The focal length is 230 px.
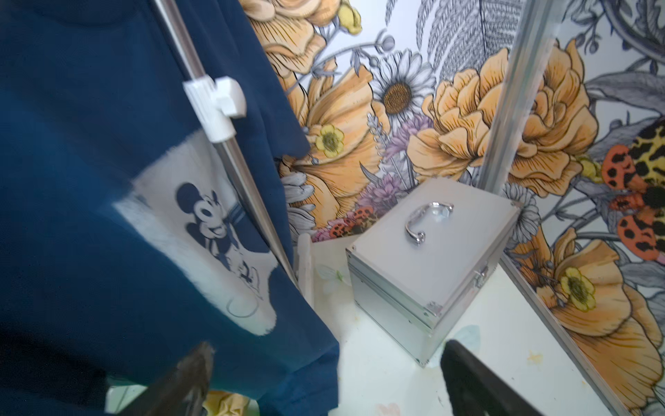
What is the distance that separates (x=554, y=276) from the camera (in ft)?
1.39

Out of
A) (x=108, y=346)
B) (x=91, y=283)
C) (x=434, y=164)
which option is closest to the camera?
(x=91, y=283)

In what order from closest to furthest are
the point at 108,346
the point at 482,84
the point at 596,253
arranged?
1. the point at 108,346
2. the point at 596,253
3. the point at 482,84

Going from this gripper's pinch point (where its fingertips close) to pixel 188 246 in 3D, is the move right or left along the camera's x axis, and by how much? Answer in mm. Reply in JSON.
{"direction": "left", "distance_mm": 107}

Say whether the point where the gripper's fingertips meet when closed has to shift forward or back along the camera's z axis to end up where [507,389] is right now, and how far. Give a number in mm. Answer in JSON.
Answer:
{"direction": "back", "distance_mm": 27}

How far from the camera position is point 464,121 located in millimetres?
469

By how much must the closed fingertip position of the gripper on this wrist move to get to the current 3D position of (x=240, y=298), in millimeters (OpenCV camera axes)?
(-82, 21, 125)

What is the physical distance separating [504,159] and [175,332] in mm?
613

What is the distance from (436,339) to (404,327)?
44 mm

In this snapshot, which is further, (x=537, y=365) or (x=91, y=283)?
(x=537, y=365)

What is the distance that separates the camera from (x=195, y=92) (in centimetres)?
20.8

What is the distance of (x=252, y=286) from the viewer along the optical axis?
0.27 meters

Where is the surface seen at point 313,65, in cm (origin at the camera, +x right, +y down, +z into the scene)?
(-2.3, -24.1, 39.6)

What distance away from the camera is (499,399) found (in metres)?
0.07

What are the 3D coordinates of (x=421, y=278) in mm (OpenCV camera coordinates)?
(128, 77, 313)

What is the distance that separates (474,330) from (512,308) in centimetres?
8.3

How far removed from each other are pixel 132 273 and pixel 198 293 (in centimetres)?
5.0

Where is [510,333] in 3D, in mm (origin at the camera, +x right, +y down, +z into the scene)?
(308, 181, 389)

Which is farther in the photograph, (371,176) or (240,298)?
(371,176)

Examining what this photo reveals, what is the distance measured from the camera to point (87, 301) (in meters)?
0.15

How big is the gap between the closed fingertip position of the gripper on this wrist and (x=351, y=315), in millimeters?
395

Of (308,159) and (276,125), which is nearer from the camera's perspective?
(276,125)

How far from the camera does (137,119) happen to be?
0.18m

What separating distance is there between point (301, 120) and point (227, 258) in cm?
29.9

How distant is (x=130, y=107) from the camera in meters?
0.17

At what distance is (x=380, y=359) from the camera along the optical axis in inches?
15.79

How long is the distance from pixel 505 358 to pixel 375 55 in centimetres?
50.3
